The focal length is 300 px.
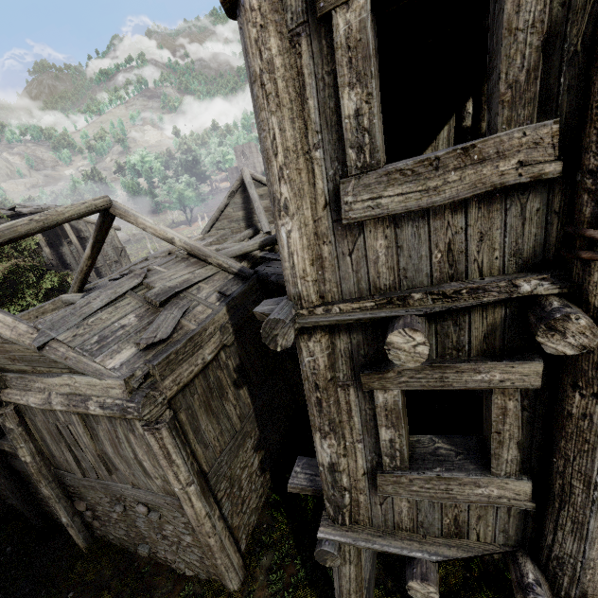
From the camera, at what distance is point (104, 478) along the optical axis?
23.1 feet

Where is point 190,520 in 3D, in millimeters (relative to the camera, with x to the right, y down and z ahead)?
(-2213, 4529, 6193)

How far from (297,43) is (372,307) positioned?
195 cm

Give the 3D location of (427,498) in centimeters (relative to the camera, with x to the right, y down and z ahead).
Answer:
(128, 199, 304)

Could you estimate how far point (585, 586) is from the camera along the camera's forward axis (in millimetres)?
2612

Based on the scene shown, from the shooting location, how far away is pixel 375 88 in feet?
6.42

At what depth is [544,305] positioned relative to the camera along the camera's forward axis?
6.64ft

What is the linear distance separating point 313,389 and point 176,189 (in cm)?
6600

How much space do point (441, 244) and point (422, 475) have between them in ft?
7.37

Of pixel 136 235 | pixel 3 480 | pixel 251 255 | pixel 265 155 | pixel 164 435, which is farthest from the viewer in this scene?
pixel 136 235

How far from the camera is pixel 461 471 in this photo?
289 centimetres

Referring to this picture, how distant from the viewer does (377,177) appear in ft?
6.99

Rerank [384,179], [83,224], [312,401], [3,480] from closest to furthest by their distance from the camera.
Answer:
[384,179] → [312,401] → [3,480] → [83,224]

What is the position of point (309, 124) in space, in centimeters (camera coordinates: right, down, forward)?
(8, -129, 224)

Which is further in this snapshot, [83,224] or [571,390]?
[83,224]

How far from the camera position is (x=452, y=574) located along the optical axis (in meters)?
5.97

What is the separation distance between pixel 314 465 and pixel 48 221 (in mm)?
8899

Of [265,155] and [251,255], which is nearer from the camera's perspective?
[265,155]

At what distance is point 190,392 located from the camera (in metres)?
6.48

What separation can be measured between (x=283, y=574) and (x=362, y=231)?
8.20 meters

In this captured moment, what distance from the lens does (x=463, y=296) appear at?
224 centimetres

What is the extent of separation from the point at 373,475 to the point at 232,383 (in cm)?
506

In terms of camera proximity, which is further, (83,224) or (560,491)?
(83,224)
